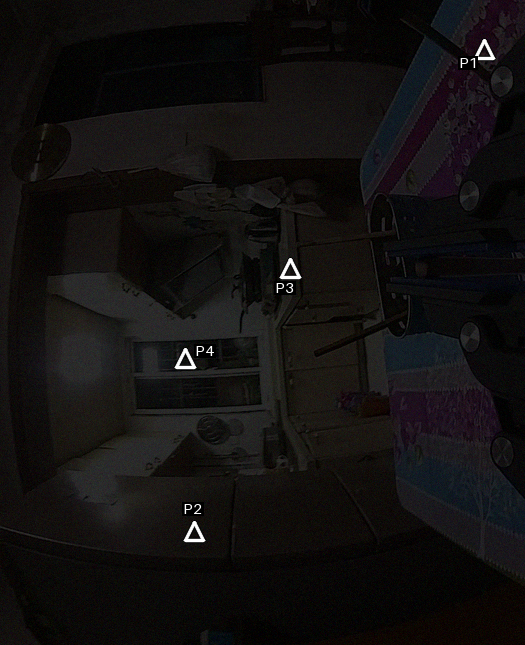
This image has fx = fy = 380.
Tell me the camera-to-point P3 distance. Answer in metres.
1.81
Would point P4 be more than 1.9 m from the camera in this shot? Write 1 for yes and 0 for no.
1
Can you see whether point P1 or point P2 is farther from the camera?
point P2
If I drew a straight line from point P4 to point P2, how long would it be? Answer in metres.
2.96
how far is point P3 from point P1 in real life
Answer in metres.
1.52
